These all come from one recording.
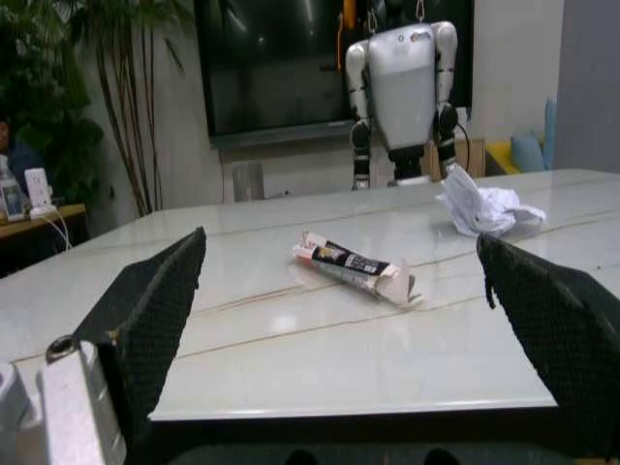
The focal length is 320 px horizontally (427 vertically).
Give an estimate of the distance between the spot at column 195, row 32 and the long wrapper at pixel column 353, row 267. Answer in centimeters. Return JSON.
{"result_cm": 250}
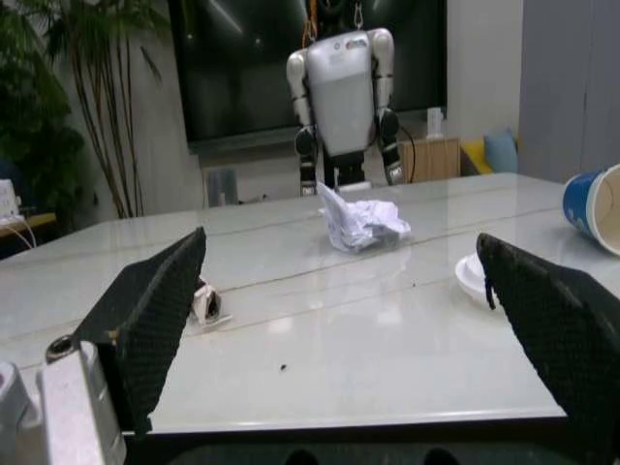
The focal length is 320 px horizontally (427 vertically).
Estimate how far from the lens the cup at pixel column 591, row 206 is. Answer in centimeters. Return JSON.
{"result_cm": 36}
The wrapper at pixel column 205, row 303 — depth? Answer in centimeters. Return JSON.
{"result_cm": 34}
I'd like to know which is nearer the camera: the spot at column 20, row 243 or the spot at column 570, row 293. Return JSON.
{"result": "spot at column 570, row 293"}
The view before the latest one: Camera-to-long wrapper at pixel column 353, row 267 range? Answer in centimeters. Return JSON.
{"result_cm": 36}
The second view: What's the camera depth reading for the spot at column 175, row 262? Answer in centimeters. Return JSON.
{"result_cm": 10}
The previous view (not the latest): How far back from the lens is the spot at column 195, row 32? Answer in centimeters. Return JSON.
{"result_cm": 238}
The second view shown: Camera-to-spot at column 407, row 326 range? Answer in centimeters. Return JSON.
{"result_cm": 29}
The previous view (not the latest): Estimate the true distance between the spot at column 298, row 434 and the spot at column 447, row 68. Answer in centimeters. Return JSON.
{"result_cm": 104}
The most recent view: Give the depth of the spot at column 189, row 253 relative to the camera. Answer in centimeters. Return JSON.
{"result_cm": 11}
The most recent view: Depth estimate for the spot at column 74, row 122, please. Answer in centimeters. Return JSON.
{"result_cm": 254}
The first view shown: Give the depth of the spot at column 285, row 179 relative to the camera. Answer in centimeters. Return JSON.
{"result_cm": 255}
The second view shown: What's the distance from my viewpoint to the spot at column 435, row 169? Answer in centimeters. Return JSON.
{"result_cm": 214}
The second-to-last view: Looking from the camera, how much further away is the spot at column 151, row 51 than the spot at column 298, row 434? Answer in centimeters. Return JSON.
{"result_cm": 202}
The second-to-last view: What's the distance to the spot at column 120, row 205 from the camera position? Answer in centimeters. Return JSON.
{"result_cm": 270}
